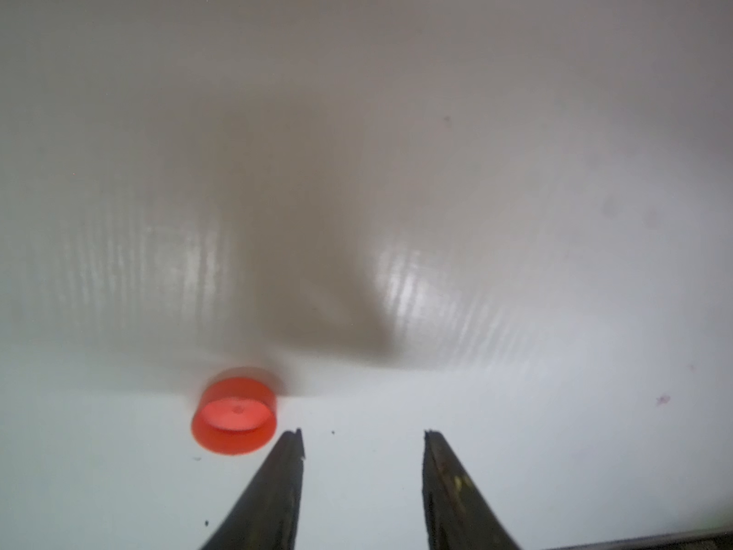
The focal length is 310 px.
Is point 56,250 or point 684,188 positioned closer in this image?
point 56,250

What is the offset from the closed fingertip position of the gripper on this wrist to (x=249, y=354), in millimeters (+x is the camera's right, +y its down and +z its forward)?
(-37, -26, 5)

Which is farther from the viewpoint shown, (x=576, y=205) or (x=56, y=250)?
(x=576, y=205)

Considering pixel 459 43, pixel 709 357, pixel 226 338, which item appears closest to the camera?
pixel 459 43

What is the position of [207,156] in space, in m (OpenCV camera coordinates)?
(-0.038, -0.027, 0.072)

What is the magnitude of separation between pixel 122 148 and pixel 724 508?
45.5 cm

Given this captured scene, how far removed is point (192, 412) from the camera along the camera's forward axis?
0.10 meters

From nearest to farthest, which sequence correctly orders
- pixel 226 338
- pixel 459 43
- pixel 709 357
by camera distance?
pixel 459 43 → pixel 226 338 → pixel 709 357

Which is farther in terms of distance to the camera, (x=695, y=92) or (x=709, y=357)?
(x=709, y=357)

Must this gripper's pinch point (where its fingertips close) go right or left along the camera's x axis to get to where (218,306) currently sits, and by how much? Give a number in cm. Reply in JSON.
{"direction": "left", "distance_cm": 4.2}

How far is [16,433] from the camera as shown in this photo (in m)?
0.09

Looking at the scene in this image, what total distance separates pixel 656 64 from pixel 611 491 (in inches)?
9.26

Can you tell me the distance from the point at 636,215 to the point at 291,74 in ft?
0.39

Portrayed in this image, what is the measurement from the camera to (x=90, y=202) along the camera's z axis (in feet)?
0.23

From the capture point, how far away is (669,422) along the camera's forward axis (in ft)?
0.59

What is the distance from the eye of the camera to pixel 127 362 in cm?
9.2

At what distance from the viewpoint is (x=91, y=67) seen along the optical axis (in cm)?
6.1

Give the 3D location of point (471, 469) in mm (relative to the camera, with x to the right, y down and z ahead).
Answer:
(54, 93, 158)

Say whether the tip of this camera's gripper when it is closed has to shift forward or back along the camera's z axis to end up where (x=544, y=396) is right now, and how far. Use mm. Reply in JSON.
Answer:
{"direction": "forward", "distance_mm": 48}

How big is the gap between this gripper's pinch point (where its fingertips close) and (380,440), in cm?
4.2

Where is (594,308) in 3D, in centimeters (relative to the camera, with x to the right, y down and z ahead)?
(9.1, 1.3, 12.4)

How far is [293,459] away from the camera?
8.6cm

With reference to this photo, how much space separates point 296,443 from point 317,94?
8.8 centimetres

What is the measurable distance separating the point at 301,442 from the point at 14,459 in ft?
0.30

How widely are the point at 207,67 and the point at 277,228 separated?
37 mm

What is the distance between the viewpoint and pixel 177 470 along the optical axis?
116 millimetres

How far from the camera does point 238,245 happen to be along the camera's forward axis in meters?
0.08
